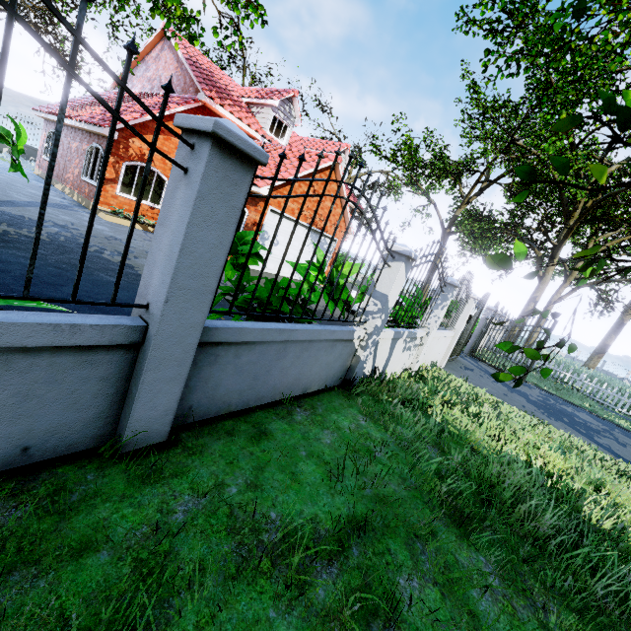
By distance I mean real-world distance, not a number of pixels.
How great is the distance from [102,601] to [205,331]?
5.15 feet

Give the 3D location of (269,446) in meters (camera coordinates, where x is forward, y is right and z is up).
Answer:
(2.90, -0.42, -1.20)

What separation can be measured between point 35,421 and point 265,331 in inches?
67.5

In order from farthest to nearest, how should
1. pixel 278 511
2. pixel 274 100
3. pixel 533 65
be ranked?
pixel 274 100 > pixel 533 65 > pixel 278 511

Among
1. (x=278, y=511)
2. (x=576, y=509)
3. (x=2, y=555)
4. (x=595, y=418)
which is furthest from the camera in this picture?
(x=595, y=418)

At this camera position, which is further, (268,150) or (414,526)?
(268,150)

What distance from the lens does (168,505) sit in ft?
6.53

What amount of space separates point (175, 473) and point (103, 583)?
29.5 inches

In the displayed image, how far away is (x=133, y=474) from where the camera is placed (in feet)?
6.89

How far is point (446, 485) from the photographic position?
3.15 meters

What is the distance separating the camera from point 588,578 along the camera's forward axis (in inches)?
102

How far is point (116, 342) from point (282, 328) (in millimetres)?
1523

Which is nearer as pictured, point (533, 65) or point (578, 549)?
point (578, 549)

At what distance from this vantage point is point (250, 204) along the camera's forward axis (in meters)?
12.1

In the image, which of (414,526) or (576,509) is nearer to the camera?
(414,526)

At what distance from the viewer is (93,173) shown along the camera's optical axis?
54.7ft

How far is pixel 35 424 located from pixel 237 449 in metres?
1.39

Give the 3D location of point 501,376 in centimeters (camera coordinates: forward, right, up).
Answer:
(128, 76, -25)

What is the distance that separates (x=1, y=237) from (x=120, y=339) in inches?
268

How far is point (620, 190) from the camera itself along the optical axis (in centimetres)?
1515

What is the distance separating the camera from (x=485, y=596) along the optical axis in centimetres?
224

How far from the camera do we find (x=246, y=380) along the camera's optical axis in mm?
3146

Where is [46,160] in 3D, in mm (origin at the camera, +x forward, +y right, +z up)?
(17250, -14689, 8490)
